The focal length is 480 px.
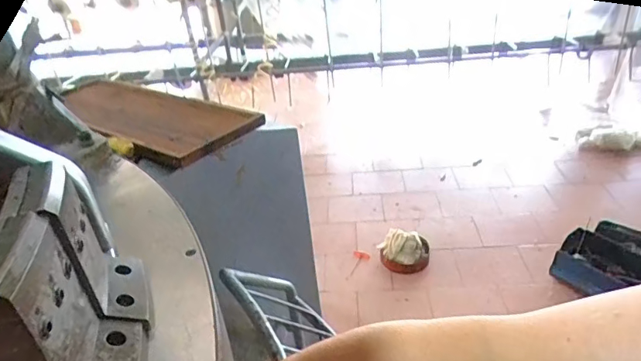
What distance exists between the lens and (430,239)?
2366mm

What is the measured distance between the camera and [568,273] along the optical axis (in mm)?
2087

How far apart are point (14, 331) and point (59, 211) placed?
0.091m

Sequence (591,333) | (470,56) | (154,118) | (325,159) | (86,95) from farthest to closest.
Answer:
1. (325,159)
2. (470,56)
3. (86,95)
4. (154,118)
5. (591,333)

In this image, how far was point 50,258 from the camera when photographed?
1.041 feet

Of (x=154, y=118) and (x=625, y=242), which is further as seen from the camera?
(x=625, y=242)

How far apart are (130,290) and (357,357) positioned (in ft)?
0.746

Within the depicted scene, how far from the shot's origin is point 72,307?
33.4cm

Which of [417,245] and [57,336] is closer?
[57,336]

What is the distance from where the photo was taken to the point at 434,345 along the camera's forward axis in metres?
0.299

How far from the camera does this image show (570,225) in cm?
244.3

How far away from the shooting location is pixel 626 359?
0.246 metres

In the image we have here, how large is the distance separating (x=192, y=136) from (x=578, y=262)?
6.297 ft

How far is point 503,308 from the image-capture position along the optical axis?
2127 mm

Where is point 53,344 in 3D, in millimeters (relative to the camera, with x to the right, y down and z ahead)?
(-168, 103, 299)

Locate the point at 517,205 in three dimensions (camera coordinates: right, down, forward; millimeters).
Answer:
(1057, 135, 2560)

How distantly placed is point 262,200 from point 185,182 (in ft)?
0.575

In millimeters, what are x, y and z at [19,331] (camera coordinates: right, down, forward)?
(-173, 87, 275)

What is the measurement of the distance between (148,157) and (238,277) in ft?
0.786

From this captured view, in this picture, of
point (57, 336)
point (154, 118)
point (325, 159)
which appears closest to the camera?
point (57, 336)

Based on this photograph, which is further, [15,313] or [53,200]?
[53,200]

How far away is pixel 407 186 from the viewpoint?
9.345 ft

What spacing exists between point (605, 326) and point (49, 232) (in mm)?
351
